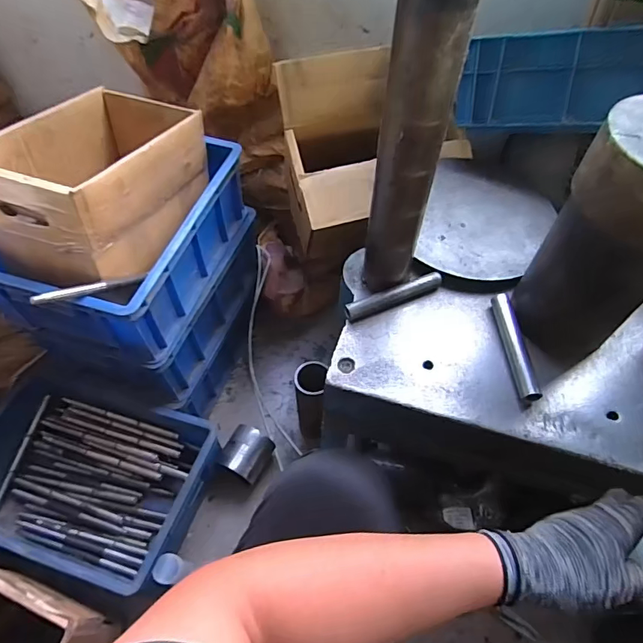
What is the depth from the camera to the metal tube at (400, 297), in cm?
59.0
